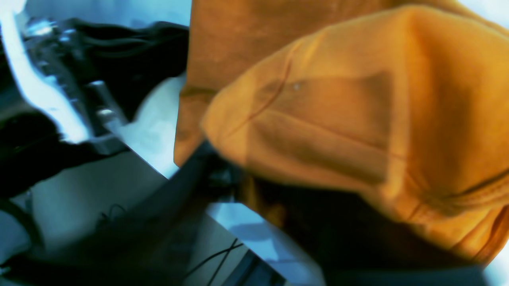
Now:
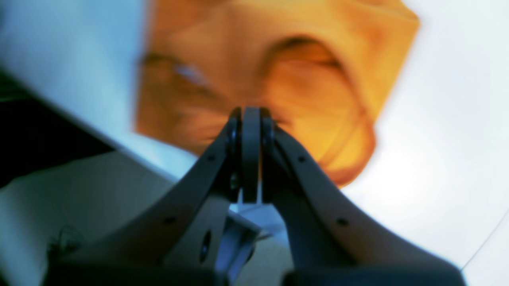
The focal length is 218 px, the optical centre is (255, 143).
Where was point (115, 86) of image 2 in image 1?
[157, 111]
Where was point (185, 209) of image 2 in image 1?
on the gripper
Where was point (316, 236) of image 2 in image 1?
on the gripper
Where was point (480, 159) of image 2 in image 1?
out of view
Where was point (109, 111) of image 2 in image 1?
[151, 134]
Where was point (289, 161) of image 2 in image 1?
on the gripper
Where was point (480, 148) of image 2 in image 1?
out of view
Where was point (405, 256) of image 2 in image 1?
on the gripper
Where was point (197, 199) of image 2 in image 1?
on the gripper
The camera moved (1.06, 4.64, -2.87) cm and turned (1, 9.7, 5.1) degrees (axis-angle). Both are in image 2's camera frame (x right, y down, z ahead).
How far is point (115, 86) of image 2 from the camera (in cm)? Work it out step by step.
Match in image 1: (157, 111)
Lens distortion: small
With the camera's turn undone = (157, 111) rotated by (-1, -9.7, -5.1) degrees = (106, 123)
Disparity in y = 123 - 86 = 37 px
Pixels from centre = 123 - 143 = -20 px
Depth = (focal length × move down - pixels from centre × move ahead) / disparity = (218 × 4.64 - (-20) × (-2.87)) / 37 = (1011.52 - 57.4) / 37 = 954.12 / 37 = 25.8 cm
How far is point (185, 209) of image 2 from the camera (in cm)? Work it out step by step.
Match in image 1: it moves with the camera, so can't triangulate
Depth ≈ 6.1 cm
